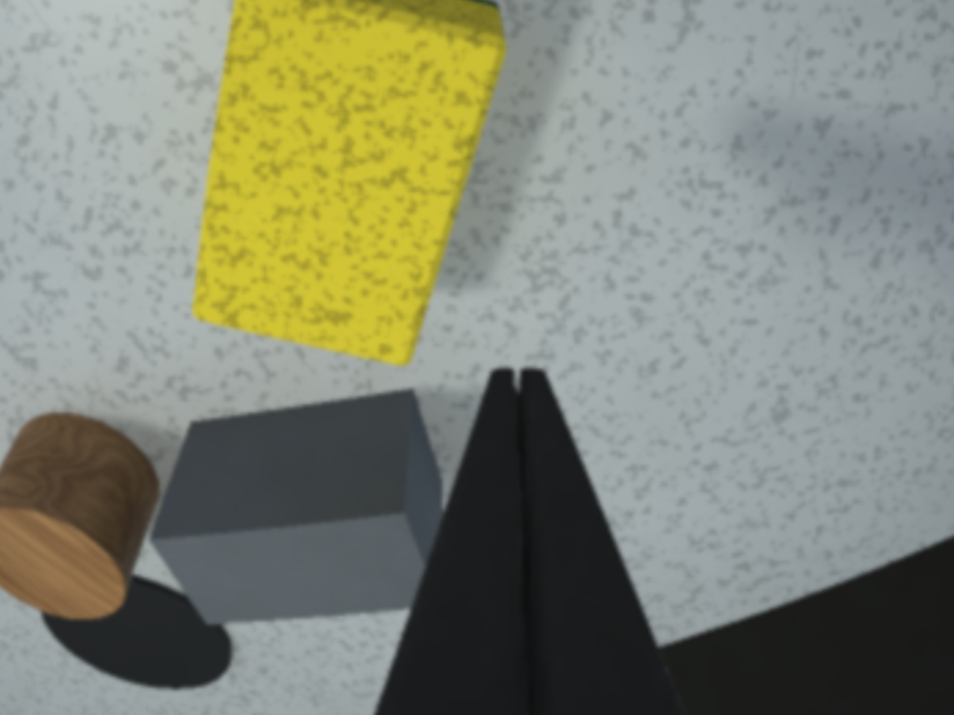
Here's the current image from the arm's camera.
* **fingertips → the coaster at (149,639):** 28.6 centimeters
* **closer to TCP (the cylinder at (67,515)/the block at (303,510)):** The block
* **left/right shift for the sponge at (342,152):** 3.5 centimeters left
